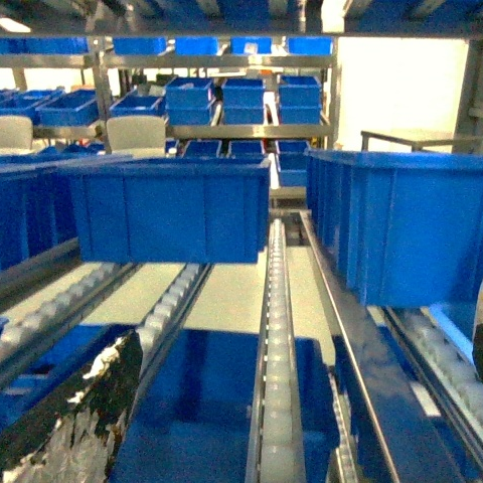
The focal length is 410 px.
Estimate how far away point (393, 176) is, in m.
0.413
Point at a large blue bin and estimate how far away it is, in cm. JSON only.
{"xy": [410, 223], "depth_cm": 43.1}
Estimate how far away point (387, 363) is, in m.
0.338
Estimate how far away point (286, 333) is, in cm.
45.5
